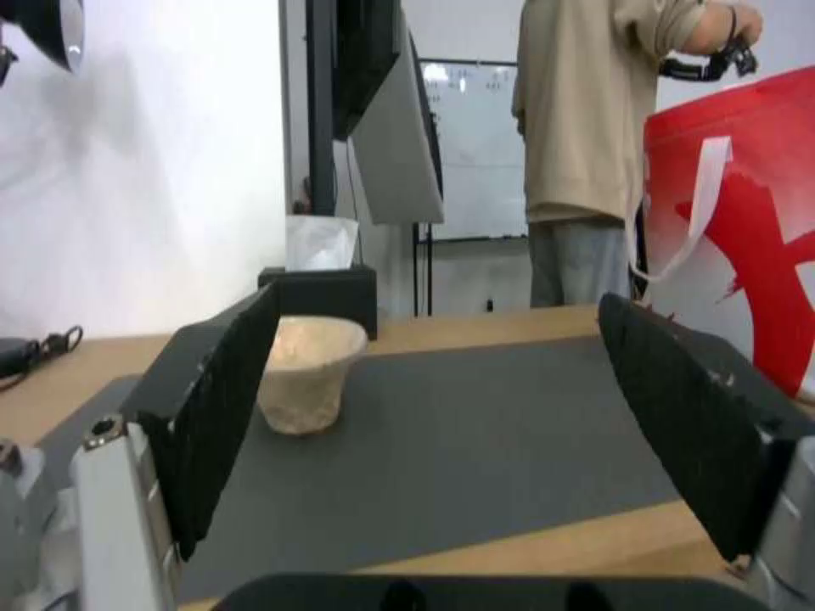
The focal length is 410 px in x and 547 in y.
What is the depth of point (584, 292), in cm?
124.5
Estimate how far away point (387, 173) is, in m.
2.017
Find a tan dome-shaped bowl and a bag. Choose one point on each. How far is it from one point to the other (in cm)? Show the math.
Tan dome-shaped bowl: pixel (315, 350), depth: about 50.4 cm
Bag: pixel (728, 204), depth: about 48.1 cm
Difference in the image plane: about 50.7 cm
Depth difference = 50.4 - 48.1 = 2.3 cm
Straight-line distance = sqrt(difference in the image plane^2 + depth difference^2) = sqrt(50.7^2 + 2.3^2) = 50.8 cm
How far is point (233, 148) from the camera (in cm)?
80.9
